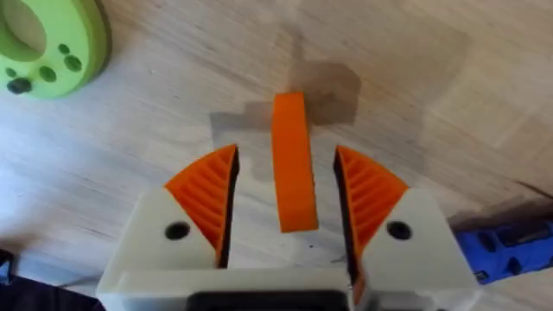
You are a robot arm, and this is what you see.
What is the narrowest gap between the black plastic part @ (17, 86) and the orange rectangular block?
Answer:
14.6 cm
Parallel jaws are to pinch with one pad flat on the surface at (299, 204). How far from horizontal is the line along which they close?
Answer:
45 degrees
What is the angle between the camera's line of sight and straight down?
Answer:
34 degrees
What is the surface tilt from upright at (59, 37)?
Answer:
89 degrees
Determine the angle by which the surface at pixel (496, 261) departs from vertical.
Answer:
65 degrees
